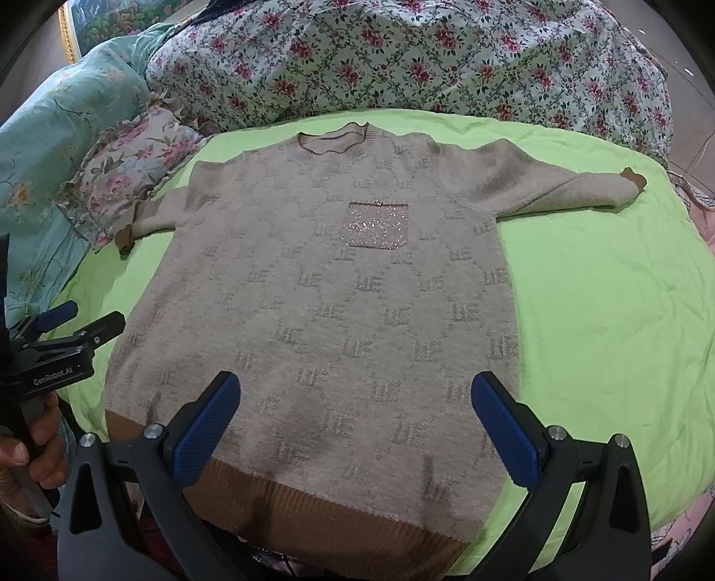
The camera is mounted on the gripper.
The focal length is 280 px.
I want to know how far the surface at (504,350) is from the camera. Tell me briefly. Answer: The surface at (504,350) sits about 7.4 in away.
Distance of the surface at (461,312) from the lens? Tell me briefly. Answer: It's 9.0 in away.
Between the surface at (292,459) and the surface at (461,312), how far is it? Tell me briefly. Answer: Looks like 7.5 in.
Could you estimate how far the surface at (423,400) is from the camera? Tell me briefly. Answer: It's about 7.6 in away.
How much more remote from the camera is the surface at (472,289) than the surface at (292,459)? Tell me briefly. Answer: 1.9 in, approximately.
Tell me the distance between the camera and the surface at (250,172). Tell me briefly. Answer: That's 17.4 in.
Distance, the surface at (472,289) to the surface at (504,350)? Tell me briefly. Answer: 2.8 in or so.
